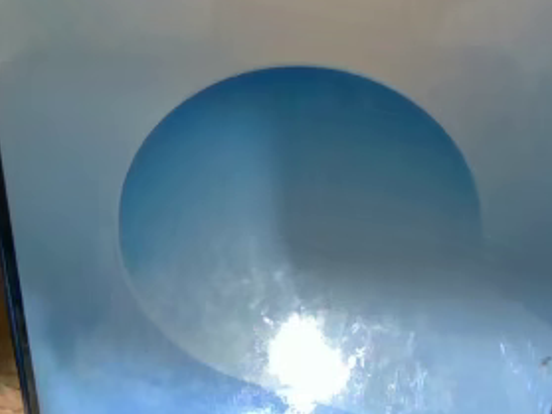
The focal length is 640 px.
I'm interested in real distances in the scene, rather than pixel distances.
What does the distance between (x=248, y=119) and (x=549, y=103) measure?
3.4 cm

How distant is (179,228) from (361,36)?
31mm

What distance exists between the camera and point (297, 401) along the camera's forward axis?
91mm

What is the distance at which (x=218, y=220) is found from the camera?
78 millimetres

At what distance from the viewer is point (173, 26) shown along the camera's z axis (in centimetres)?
6.8

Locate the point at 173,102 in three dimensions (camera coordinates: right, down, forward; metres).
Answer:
(-0.012, -0.012, 0.071)

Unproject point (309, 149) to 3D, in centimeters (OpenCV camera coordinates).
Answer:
(0.4, -0.7, 7.4)

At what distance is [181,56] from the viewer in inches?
2.72

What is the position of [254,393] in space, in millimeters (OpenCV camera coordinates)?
(-3, 25, 90)

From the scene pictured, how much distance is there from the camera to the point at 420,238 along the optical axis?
7.9 centimetres

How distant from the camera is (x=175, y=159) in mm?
75

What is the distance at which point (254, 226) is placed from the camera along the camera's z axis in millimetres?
78

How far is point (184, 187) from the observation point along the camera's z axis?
3.00 inches

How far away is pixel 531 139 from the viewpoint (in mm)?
73

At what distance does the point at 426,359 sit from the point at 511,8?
0.046 m

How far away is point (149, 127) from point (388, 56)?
0.028m

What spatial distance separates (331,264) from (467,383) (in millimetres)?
27
